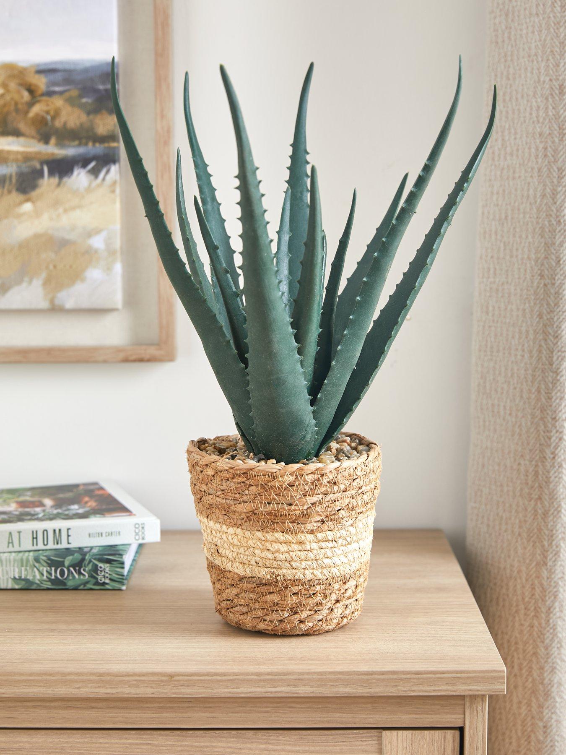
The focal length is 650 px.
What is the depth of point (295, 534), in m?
0.587
